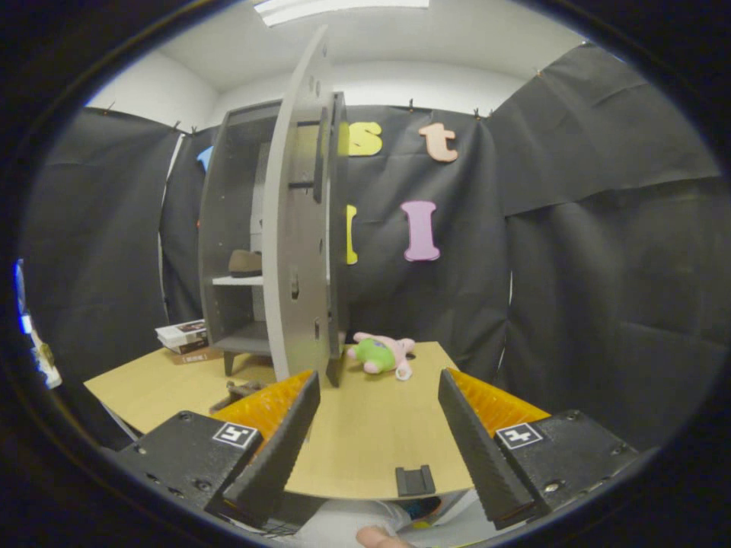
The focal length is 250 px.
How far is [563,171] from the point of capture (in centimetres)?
64.3

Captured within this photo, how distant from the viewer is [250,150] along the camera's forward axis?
0.79 meters

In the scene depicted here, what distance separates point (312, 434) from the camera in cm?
40.3

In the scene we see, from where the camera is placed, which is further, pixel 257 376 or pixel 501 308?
pixel 501 308

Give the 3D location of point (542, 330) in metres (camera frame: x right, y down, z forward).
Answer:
(0.747, 0.269, 0.837)

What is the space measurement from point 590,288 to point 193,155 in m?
2.08

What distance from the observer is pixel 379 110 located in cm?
109.5

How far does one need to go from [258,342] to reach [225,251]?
340 millimetres

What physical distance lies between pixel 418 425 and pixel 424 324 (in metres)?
0.77

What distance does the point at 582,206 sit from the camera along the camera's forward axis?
586mm

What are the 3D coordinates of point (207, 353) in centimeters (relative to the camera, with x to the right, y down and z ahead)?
(-58.9, 32.6, 74.2)

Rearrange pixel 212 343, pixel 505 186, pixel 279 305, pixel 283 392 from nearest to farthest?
pixel 283 392
pixel 279 305
pixel 212 343
pixel 505 186

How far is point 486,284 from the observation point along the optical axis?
112.0cm

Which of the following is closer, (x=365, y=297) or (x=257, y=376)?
(x=257, y=376)

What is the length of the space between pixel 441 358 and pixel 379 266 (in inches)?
21.37

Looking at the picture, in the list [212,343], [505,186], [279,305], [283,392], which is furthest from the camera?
[505,186]

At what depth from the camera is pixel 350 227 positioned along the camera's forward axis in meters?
1.12

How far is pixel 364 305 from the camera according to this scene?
1.13m

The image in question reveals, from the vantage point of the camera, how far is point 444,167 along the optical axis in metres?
1.10

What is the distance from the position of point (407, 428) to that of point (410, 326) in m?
0.76

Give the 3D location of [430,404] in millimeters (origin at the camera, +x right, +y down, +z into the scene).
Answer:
(148, 347, 491)

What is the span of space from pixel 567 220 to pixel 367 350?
0.89 metres

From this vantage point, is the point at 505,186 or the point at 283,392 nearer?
the point at 283,392
